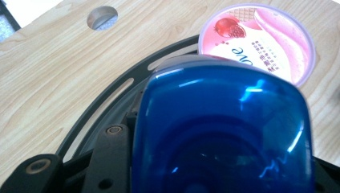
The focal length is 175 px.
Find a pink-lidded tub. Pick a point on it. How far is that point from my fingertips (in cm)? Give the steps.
Where the fingertips would meet: at (184, 108), depth ≈ 11.4 cm
Pink-lidded tub: at (258, 40), depth ≈ 15.1 cm
Ahead = object depth - fingertip depth = 15.1 - 11.4 = 3.7 cm
Right of the fingertips ≈ 6.7 cm
Down from the fingertips ≈ -5.6 cm
Distance = √(ahead² + right² + down²) = √(3.7² + 6.7² + (-5.6)²) = 9.5 cm
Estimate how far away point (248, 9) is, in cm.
16.4
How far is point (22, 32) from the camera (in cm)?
27.4
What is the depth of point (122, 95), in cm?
21.3
